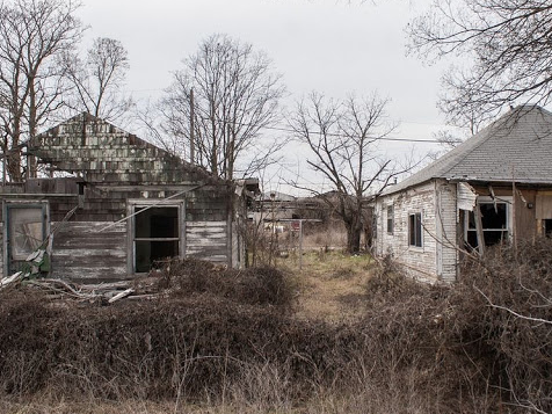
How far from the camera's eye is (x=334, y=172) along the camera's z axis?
2789cm

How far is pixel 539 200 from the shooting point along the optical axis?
471 inches

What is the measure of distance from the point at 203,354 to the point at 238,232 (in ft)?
22.1

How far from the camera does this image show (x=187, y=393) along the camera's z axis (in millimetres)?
6280

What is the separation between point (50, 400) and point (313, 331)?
3116mm

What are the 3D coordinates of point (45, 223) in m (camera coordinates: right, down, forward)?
(-5.23, 0.37, 12.21)

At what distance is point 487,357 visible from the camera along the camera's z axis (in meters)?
5.50

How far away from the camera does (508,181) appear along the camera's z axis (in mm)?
11660

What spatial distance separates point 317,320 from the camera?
21.4 ft

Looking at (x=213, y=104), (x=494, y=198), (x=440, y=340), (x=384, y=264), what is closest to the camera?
(x=440, y=340)

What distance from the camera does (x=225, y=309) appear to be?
649 cm

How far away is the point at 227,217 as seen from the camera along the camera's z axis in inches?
480

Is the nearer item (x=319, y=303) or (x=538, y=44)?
(x=538, y=44)

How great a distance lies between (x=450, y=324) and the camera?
551cm

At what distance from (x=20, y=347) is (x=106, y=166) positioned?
639 centimetres

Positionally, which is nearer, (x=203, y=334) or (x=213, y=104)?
(x=203, y=334)

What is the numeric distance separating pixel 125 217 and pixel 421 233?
7.87 m

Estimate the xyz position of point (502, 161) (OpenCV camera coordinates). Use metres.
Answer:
(5.68, -1.13, 12.72)

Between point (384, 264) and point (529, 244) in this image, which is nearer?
point (529, 244)

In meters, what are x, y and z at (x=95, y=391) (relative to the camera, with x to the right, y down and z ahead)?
(-2.10, 2.15, 6.26)

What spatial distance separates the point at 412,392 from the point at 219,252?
7.47 m

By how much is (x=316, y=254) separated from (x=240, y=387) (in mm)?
19143

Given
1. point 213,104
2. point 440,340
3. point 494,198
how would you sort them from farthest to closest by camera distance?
1. point 213,104
2. point 494,198
3. point 440,340
